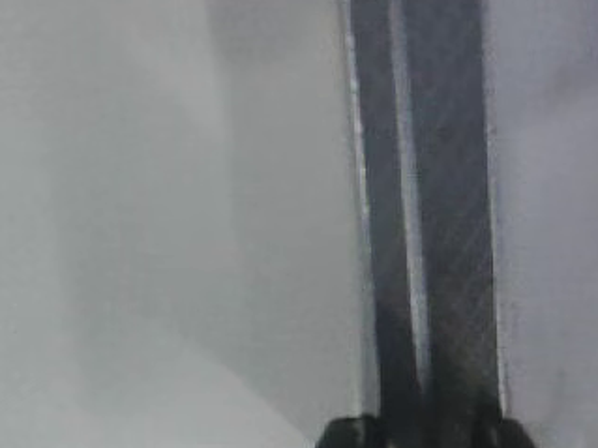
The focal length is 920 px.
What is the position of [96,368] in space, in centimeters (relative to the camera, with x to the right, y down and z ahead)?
(-2.5, 1.8, 11.7)

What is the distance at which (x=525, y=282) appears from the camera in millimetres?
101

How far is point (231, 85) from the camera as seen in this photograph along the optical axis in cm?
10.4

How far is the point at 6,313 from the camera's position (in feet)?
0.377

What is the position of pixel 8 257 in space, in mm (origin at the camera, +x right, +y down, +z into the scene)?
(-34, 4, 113)

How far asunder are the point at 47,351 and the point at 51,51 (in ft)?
0.118

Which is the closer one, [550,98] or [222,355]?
[550,98]

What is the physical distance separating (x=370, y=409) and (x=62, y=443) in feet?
0.132

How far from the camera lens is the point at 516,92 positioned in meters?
0.095

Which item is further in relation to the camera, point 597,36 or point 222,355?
point 222,355

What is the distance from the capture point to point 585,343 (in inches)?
4.10

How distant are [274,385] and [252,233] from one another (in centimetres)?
2.1

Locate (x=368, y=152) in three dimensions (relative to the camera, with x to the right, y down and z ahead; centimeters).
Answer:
(0.7, -0.7, 9.7)

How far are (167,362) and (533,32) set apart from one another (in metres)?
0.059

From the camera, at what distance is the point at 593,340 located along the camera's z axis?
4.11 inches

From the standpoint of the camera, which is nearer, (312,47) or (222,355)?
(312,47)

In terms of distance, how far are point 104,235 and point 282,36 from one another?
0.034 m

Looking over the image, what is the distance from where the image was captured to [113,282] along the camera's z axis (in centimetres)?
11.4

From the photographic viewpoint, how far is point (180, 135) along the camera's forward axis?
10.9cm

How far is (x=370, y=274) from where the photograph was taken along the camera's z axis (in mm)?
100
